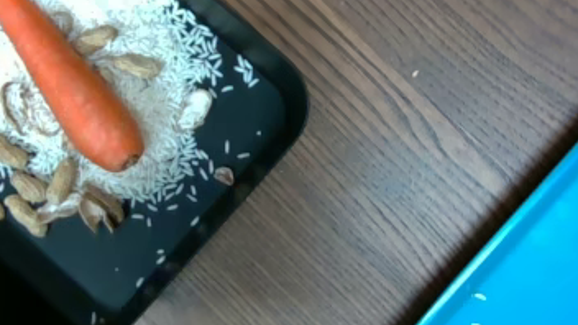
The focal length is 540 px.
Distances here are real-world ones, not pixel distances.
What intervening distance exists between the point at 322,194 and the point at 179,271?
0.085 meters

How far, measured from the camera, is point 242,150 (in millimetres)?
269

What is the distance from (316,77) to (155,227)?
111mm

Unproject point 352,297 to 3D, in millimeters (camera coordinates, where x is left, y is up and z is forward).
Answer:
(-32, -70, 277)

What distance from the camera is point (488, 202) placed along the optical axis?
275mm

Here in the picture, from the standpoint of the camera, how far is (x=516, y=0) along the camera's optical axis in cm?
27.0

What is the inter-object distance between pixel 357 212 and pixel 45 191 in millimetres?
160

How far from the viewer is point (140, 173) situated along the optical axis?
0.265m

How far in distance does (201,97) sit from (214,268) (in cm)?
8.8

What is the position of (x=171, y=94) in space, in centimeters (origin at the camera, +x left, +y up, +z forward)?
(5.9, 3.4, 26.2)

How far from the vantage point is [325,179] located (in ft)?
0.897

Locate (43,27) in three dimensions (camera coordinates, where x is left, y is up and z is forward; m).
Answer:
(0.116, 0.064, 0.242)

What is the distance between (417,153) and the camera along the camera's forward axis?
27.3 centimetres

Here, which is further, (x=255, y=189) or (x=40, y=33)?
(x=255, y=189)

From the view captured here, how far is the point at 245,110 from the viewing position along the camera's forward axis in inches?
10.55

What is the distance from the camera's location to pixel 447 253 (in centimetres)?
27.6

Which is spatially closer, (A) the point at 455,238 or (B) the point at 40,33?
(B) the point at 40,33

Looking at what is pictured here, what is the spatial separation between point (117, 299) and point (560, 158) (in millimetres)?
235

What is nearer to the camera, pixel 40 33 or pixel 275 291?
pixel 40 33

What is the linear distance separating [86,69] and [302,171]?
0.380 feet

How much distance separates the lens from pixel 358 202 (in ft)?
0.899
